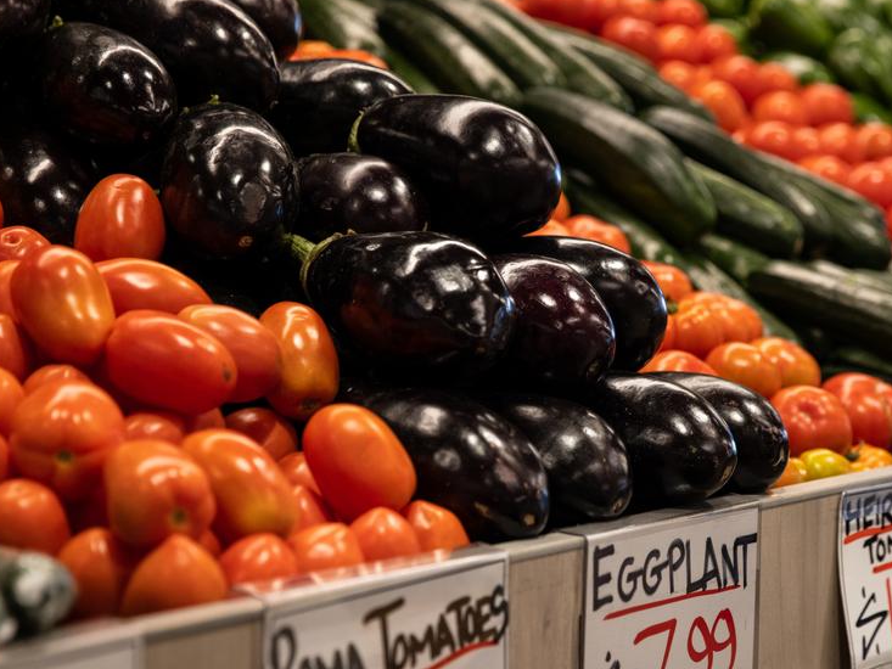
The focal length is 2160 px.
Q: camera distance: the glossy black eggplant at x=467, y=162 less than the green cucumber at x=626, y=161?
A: Yes
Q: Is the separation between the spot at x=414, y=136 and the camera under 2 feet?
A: No
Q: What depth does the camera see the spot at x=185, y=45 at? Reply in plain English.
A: Depth: 5.3 feet.
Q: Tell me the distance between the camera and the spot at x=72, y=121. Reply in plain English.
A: 5.1 feet, roughly.
